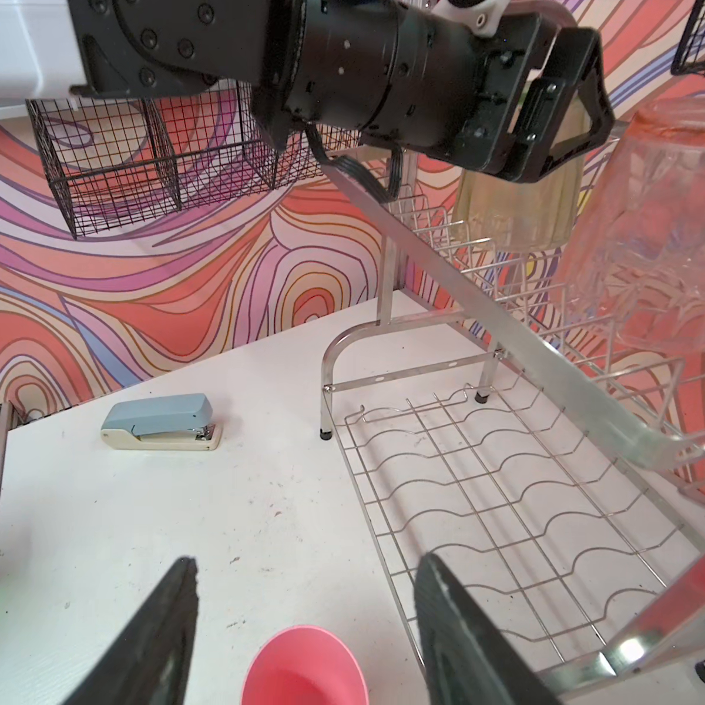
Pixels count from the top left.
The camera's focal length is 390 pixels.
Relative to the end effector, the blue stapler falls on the left.
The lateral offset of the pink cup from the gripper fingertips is 7 mm right.
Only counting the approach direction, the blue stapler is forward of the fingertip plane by 351 mm.
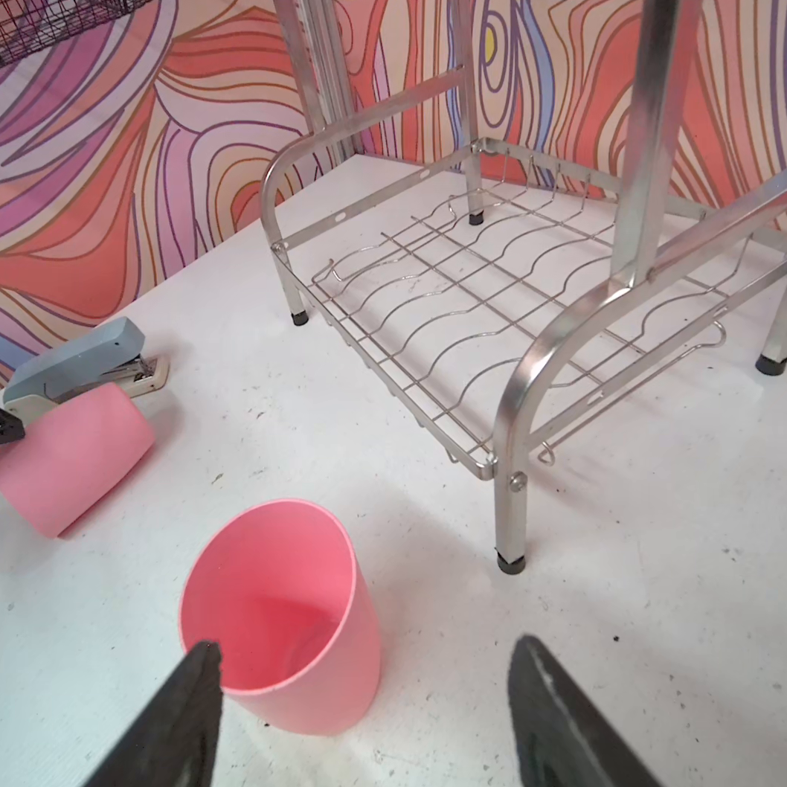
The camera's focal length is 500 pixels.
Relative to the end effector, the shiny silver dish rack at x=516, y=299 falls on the right.
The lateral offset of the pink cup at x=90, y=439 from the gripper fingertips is 204 mm left.
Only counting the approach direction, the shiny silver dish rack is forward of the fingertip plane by 379 mm.
